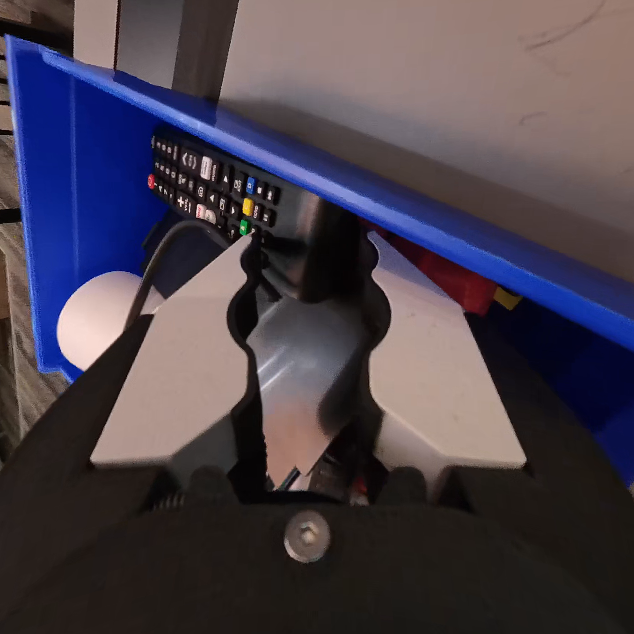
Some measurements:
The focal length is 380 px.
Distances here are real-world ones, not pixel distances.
- pixel column 516, row 538 to pixel column 490, row 237 straight line: 0.074 m
- relative depth pixel column 511, row 27 wrt pixel column 601, row 464: 0.071 m
- range pixel column 535, row 334 to pixel column 601, row 464: 0.113 m
- direct distance pixel column 511, row 27–pixel column 74, row 330: 0.273 m
- pixel column 571, row 283 distance to camera: 0.081 m
- depth reading for pixel column 490, row 237: 0.103 m
- pixel column 516, row 538 or pixel column 74, row 330 in front: pixel column 516, row 538
